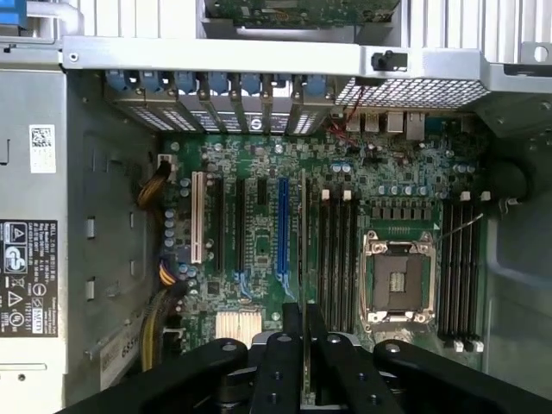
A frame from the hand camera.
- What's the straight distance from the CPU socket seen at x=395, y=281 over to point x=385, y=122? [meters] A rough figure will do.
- around 0.16 meters
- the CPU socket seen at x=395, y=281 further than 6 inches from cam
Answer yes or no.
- yes
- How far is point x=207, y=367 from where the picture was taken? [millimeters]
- around 90 millimeters
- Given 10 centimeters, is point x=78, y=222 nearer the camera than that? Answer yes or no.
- no
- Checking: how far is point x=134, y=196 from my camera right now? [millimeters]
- around 278 millimeters
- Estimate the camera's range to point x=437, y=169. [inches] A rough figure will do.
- around 13 inches
